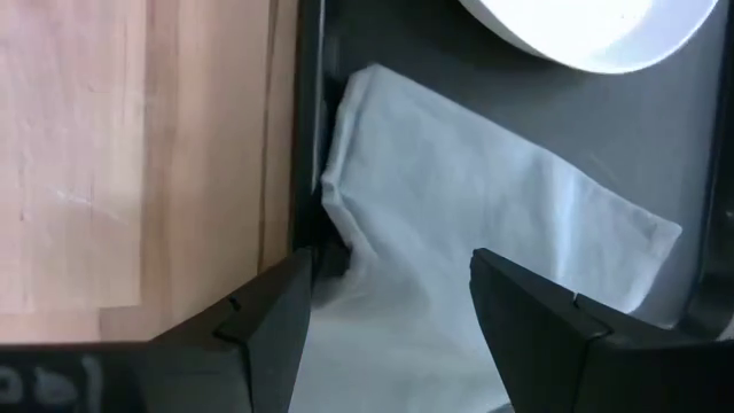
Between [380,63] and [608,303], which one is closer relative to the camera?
[380,63]

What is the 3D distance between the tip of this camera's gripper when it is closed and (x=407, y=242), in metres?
0.059

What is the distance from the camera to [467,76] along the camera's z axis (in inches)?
7.44

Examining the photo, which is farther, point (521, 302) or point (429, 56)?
point (429, 56)

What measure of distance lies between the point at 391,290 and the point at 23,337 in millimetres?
136

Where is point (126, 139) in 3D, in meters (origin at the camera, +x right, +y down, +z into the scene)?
(-0.088, -0.024, 0.135)

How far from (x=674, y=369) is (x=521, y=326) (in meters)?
0.035

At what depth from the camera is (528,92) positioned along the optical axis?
20.6 cm

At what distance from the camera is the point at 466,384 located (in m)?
0.181

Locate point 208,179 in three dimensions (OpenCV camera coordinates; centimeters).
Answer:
(-6.3, -1.0, 14.8)

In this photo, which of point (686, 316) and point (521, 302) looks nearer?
point (521, 302)

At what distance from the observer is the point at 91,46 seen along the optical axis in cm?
12.8

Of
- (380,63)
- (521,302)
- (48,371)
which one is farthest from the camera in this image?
(380,63)

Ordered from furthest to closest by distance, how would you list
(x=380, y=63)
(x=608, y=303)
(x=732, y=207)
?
(x=732, y=207) → (x=608, y=303) → (x=380, y=63)

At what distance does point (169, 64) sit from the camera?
138 millimetres

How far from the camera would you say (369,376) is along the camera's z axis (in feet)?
0.550

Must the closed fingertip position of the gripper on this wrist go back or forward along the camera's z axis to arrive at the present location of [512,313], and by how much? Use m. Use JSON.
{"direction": "back", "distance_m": 0.024}

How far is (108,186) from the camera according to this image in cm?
13.5

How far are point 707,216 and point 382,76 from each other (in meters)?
0.300

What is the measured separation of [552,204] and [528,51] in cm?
8.1

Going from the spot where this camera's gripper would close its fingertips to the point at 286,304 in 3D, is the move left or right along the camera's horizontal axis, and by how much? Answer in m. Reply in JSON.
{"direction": "left", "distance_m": 0.028}

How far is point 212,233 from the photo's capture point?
15.1 centimetres

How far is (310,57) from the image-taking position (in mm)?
150

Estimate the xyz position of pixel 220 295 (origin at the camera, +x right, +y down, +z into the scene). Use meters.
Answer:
(-0.061, 0.038, 0.155)

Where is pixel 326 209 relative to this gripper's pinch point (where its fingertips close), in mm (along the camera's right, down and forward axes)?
(-27, -17, 45)

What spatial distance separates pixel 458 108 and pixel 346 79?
5.6cm

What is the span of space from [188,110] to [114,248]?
59mm
